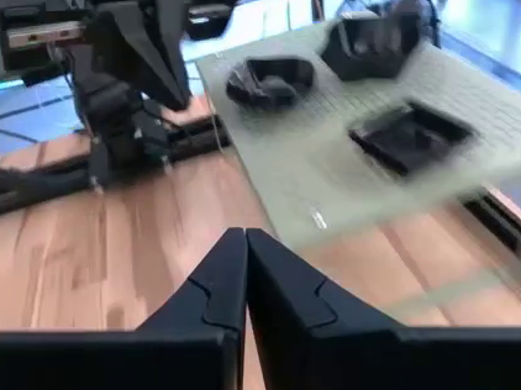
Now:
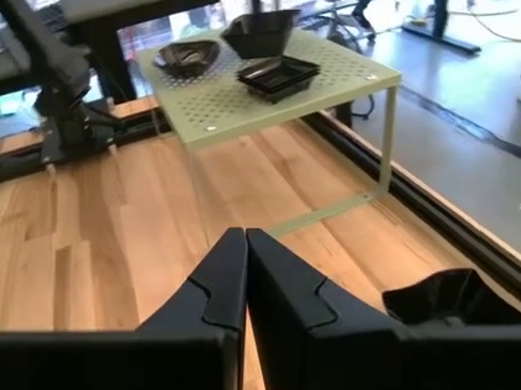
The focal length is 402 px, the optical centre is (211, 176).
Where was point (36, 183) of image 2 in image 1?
[83, 207]
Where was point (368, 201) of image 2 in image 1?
[502, 281]
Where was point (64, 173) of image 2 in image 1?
[114, 196]
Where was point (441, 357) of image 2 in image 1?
on the gripper
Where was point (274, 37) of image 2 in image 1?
[391, 61]
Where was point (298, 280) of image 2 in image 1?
on the gripper
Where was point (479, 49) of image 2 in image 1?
out of view
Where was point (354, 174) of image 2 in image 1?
[478, 235]
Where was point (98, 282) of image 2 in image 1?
hidden
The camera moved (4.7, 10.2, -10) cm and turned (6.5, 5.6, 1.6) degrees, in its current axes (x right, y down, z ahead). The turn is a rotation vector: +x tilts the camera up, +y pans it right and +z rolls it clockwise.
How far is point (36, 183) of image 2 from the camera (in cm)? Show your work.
In image 1: (83, 207)
Lens distortion: small
Without the rotation = (83, 207) rotated by (-6.5, -5.6, -1.6) degrees = (37, 260)
Shift in y = 260 - 183 = 77 px
Pixels from centre = 260 - 176 = 84 px
Depth = (focal length * move down - pixels from centre * move ahead) / shift = (402 * 10.2 - 84 * (-10)) / 77 = (4100.4 - (-840)) / 77 = 4940.4 / 77 = 64.2 cm
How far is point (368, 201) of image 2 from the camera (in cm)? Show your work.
In image 1: (502, 281)
Lens distortion: small
Without the rotation = (502, 281) rotated by (-6.5, -5.6, -1.6) degrees = (458, 315)
Shift in y = 315 - 201 = 114 px
Pixels from centre = 315 - 176 = 139 px
Depth = (focal length * move down - pixels from centre * move ahead) / shift = (402 * 10.2 - 139 * (-10)) / 114 = (4100.4 - (-1390)) / 114 = 5490.4 / 114 = 48.2 cm
